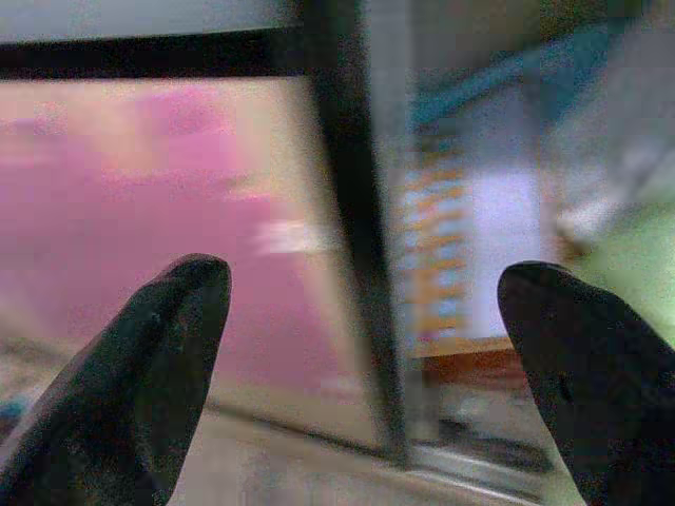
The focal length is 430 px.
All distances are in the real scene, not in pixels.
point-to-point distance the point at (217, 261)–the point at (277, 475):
76.7 cm
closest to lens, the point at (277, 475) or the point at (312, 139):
The point at (312, 139)
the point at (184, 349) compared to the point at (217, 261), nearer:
The point at (184, 349)
